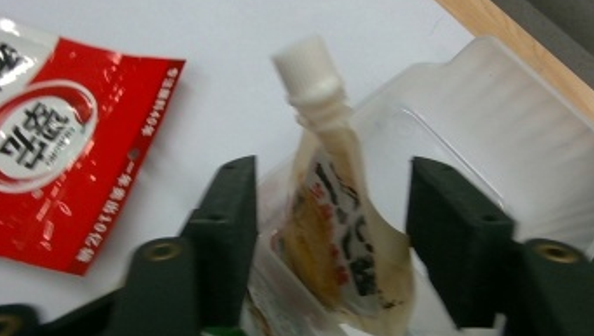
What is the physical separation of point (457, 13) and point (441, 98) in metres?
0.174

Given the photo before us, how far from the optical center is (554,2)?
1385mm

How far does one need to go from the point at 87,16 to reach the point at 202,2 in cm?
9.0

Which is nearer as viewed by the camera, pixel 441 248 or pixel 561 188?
pixel 441 248

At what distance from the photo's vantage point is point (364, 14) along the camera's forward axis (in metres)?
0.347

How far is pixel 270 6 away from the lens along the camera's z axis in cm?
33.0

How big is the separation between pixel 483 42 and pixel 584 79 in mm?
1351

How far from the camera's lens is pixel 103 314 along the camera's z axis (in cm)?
6.4

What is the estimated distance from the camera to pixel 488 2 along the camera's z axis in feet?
1.370

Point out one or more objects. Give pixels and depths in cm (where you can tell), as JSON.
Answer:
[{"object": "spout pouch", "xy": [345, 232]}, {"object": "tub", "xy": [533, 136], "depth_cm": 25.6}]

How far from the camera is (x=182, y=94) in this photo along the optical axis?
0.281 meters

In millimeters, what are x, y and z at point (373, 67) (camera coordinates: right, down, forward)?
(67, -88, 326)

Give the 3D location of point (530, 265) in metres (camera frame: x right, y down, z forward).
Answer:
(0.038, 0.016, 0.062)

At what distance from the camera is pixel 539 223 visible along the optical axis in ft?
0.907

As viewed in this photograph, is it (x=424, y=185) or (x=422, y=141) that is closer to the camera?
(x=424, y=185)

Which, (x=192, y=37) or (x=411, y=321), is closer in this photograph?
(x=411, y=321)

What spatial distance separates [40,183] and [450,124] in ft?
0.940

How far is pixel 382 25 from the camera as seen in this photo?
0.346m
